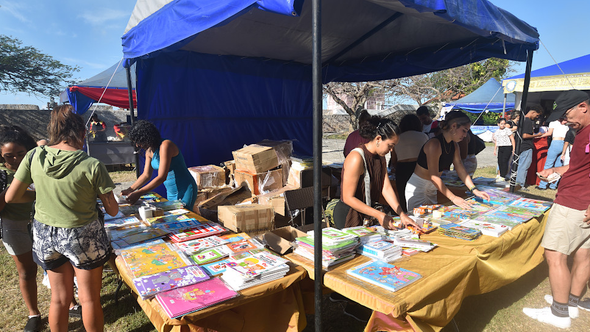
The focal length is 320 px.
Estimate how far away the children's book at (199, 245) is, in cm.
233.2
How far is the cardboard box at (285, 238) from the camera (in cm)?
253.1
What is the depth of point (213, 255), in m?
2.156
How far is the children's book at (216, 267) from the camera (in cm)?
200.0
